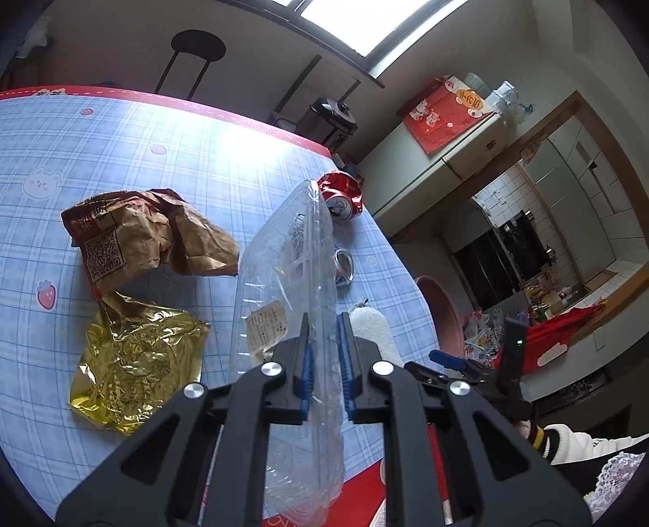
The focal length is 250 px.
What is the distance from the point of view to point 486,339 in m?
2.050

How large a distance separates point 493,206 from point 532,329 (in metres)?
2.286

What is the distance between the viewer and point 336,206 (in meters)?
0.417

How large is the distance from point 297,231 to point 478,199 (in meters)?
3.592

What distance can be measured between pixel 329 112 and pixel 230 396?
1247 mm

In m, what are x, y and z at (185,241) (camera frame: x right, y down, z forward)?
(-0.121, -0.016, 0.194)

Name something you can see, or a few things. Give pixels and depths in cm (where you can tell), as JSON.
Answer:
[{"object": "crumpled brown paper bag", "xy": [146, 235], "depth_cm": 15.6}, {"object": "gold foil wrapper", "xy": [138, 361], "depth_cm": 14.4}, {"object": "clear plastic clamshell container", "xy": [288, 260]}]

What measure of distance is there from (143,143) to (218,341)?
30.1cm

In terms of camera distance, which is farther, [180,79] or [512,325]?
[180,79]

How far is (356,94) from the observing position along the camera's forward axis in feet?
4.414

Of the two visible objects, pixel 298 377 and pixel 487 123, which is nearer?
pixel 298 377

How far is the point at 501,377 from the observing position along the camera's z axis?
0.194m

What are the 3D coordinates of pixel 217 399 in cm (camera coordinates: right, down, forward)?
(-3.5, 4.6, 6.8)

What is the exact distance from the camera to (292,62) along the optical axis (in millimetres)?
1005

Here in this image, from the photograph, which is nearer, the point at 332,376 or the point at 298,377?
the point at 298,377

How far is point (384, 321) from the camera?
1.193 feet

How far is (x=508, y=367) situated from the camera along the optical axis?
0.634 ft

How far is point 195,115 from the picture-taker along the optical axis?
1.189 ft
